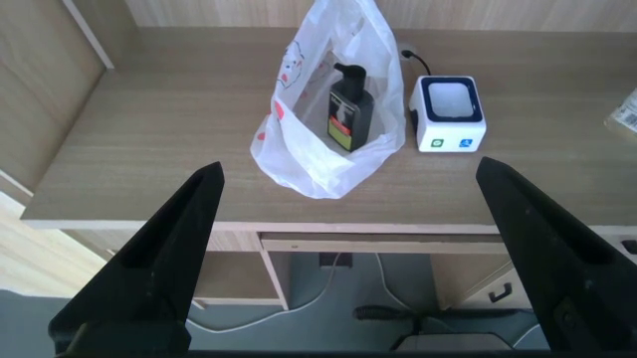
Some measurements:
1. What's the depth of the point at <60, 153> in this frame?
about 51.8 cm
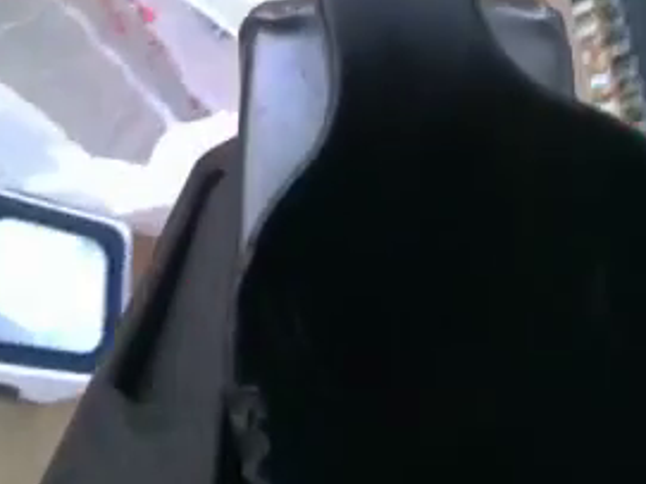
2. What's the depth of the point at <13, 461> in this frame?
about 42.0 cm
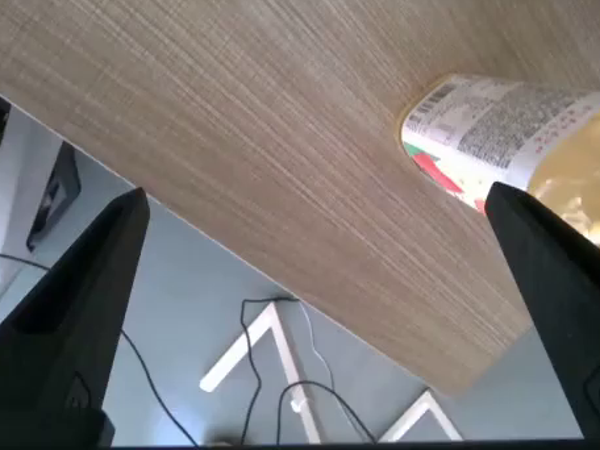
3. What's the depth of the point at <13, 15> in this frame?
about 19.6 cm
